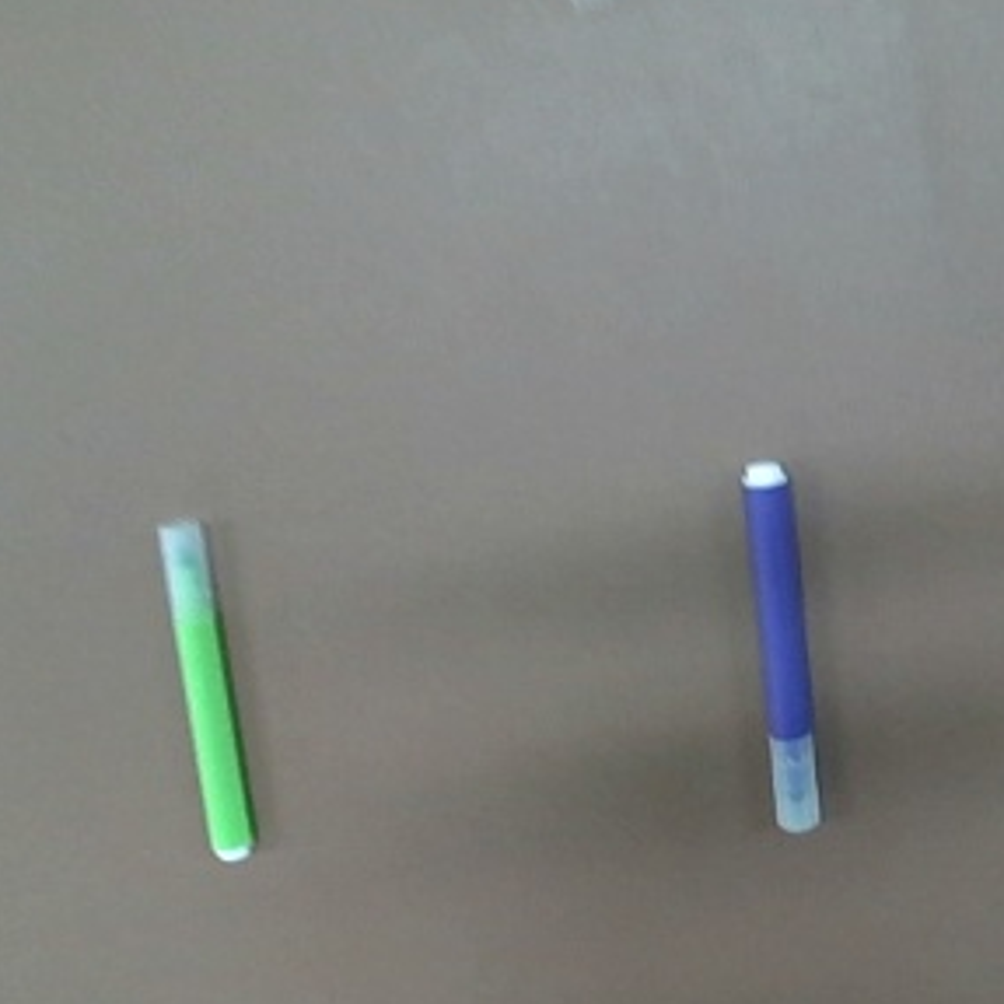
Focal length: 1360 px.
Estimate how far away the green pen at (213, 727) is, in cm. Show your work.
Physical span ≈ 13.5 cm
Opposite edges: (179, 521), (236, 862)
Span in pixels = √((236 − 179)² + (862 − 521)²) = 346 px
Distance from the camera = focal length × physical span / span in pixels = 1360 × 13.5 / 346 = 53.1 cm
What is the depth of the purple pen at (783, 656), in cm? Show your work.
Physical span ≈ 13.5 cm
Opposite edges: (765, 462), (801, 831)
Span in pixels = √((801 − 765)² + (831 − 462)²) = 371 px
Distance from the camera = focal length × physical span / span in pixels = 1360 × 13.5 / 371 = 49.5 cm
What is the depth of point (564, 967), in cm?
52.8
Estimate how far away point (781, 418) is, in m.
0.46
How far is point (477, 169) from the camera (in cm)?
45.0
